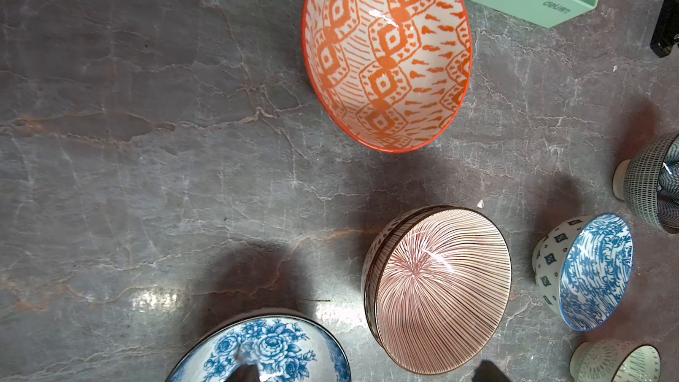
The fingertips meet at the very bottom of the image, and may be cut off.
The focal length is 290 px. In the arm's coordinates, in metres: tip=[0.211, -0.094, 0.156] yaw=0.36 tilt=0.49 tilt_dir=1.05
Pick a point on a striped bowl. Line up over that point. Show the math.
Striped bowl: at (437, 267)
Going straight down, the gripper lands at: (295, 254)
Gap right in the picture ≈ 0.115 m
Gap up in the picture ≈ -0.016 m
Picture right, in the arm's axes = (cos(yaw), sin(yaw)) = (cos(0.36), sin(0.36)) = (0.936, 0.352)
Picture up, in the arm's axes = (-sin(yaw), cos(yaw)) = (-0.352, 0.936)
Move = gap right * picture right + gap up * picture up = 0.115 * (0.936, 0.352) + (-0.016) * (-0.352, 0.936) = (0.113, 0.026) m
New position = tip + move = (0.211, -0.094) + (0.113, 0.026) = (0.324, -0.068) m
Length of the move = sqrt(0.113^2 + 0.026^2) = 0.116 m
Already lined up (within 0.02 m)? 0.116 >= 0.02, so no
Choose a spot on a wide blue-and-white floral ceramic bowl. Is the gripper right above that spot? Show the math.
Wide blue-and-white floral ceramic bowl: at (296, 353)
Going straight down, the gripper lands at: (295, 254)
Gap right in the picture ≈ -0.004 m
Gap up in the picture ≈ -0.072 m
Picture right, in the arm's axes = (cos(yaw), sin(yaw)) = (cos(0.36), sin(0.36)) = (0.936, 0.352)
Picture up, in the arm's axes = (-sin(yaw), cos(yaw)) = (-0.352, 0.936)
Move = gap right * picture right + gap up * picture up = -0.004 * (0.936, 0.352) + (-0.072) * (-0.352, 0.936) = (0.022, -0.069) m
New position = tip + move = (0.211, -0.094) + (0.022, -0.069) = (0.233, -0.163) m
Length of the move = sqrt(0.022^2 + (-0.069)^2) = 0.072 m
Lined up (within 0.02 m)? 0.072 >= 0.02, so no
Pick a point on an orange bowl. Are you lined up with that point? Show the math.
Orange bowl: at (386, 36)
Going straight down, the gripper lands at: (295, 254)
Gap right in the picture ≈ 0.071 m
Gap up in the picture ≈ 0.156 m
Picture right, in the arm's axes = (cos(yaw), sin(yaw)) = (cos(0.36), sin(0.36)) = (0.936, 0.352)
Picture up, in the arm's axes = (-sin(yaw), cos(yaw)) = (-0.352, 0.936)
Move = gap right * picture right + gap up * picture up = 0.071 * (0.936, 0.352) + 0.156 * (-0.352, 0.936) = (0.012, 0.171) m
New position = tip + move = (0.211, -0.094) + (0.012, 0.171) = (0.223, 0.077) m
Length of the move = sqrt(0.012^2 + 0.171^2) = 0.171 m
Lined up (within 0.02 m)? 0.171 >= 0.02, so no
